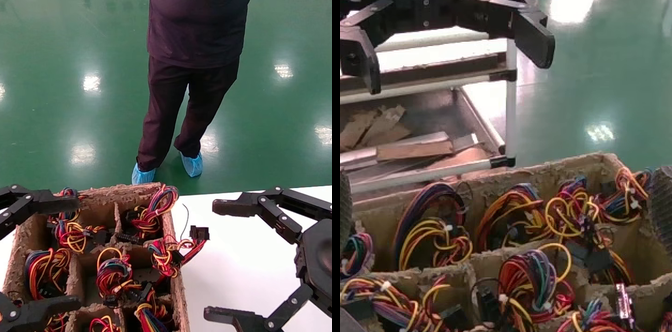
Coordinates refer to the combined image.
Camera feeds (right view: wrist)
**Question:** Depth check: is the point at (558, 296) in front of the point at (585, 235) from the camera's point of view? True or false?
**Answer:** True.

**Question:** If I drew a straight line from the point at (343, 137) to the point at (558, 296), how long would it be? Answer in a sentence.
**Answer:** I'd say 51.2 inches.

**Question:** The point at (431, 242) is how far from the camera? Tell me briefly.
**Answer:** About 18.1 inches.

**Question:** Given the point at (460, 160) and the point at (396, 11), return the one farther from the camera. Tell me briefly.
**Answer:** Farther: the point at (460, 160)

**Question:** Guess how far the point at (415, 125) is from the lens. Answer in a sentence.
**Answer:** The camera is 62.0 inches from the point at (415, 125).

**Question:** How far off is the point at (343, 137) from whoever took this picture? Tell me briefly.
**Answer:** Maybe 59.3 inches.

